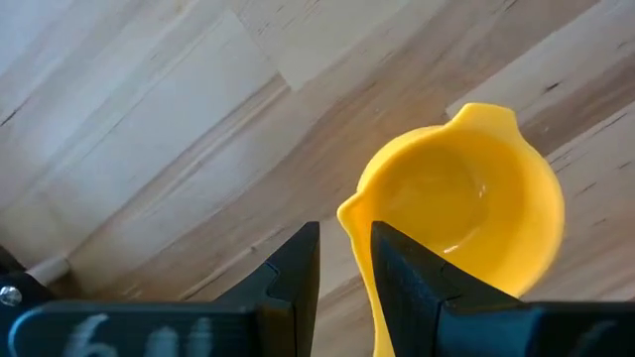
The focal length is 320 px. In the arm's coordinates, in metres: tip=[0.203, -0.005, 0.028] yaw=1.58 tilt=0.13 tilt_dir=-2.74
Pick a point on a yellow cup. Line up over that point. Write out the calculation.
Yellow cup: pixel (457, 184)
Spot straight below the gripper: (349, 232)
Offset right in the image ≈ 0.049 m
Offset up in the image ≈ 0.010 m
Image right, in the arm's axes = (cos(yaw), sin(yaw)) = (cos(1.58), sin(1.58)) = (-0.009, 1.000)
Image up, in the arm's axes = (-sin(yaw), cos(yaw)) = (-1.000, -0.009)
Move = offset right * image right + offset up * image up = 0.049 * (-0.009, 1.000) + 0.010 * (-1.000, -0.009) = (-0.010, 0.049) m
Target = tip + move = (0.203, -0.005) + (-0.010, 0.049) = (0.193, 0.044) m
Length of the move = sqrt((-0.010)^2 + 0.049^2) = 0.050 m
Already lined up (within 0.02 m)? 0.050 >= 0.02, so no
